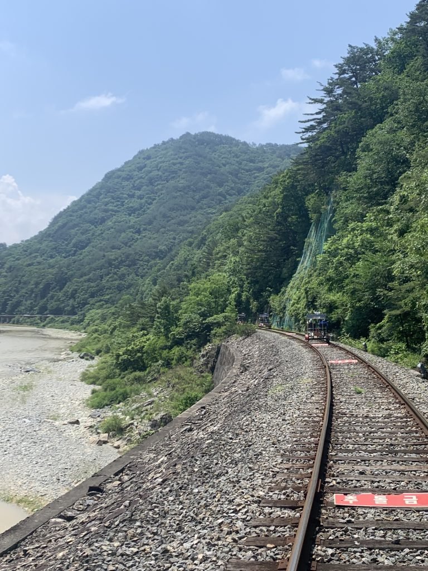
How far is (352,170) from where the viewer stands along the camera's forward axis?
49.0 meters

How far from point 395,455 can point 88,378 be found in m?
40.5

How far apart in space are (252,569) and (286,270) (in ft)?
165

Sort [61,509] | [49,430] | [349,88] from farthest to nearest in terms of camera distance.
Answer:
1. [349,88]
2. [49,430]
3. [61,509]

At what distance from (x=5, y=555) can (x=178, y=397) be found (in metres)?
19.5

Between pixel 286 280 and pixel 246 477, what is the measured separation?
46918 millimetres

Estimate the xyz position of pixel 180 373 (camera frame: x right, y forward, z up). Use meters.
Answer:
(-2.39, 32.94, -6.21)

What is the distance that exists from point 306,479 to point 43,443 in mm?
20913

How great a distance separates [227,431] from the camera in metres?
9.79

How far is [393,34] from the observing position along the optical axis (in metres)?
59.1

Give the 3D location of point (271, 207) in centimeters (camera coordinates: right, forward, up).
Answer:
(762, 6203, 1036)

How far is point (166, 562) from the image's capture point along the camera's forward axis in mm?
4855

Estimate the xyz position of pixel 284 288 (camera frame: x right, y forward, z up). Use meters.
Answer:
(7.78, 51.34, -0.34)

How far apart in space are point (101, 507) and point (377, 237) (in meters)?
26.7

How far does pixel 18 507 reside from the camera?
16.3 meters

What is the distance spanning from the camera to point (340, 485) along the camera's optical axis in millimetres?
6094

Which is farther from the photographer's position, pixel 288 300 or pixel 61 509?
pixel 288 300

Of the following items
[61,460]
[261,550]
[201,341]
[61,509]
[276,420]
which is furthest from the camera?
[201,341]

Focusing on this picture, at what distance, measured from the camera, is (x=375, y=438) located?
801cm

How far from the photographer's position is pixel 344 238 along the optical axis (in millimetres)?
34094

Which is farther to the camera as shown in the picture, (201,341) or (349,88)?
(349,88)

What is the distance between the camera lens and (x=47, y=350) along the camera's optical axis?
72.1 m

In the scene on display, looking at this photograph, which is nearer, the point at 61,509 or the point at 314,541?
the point at 314,541
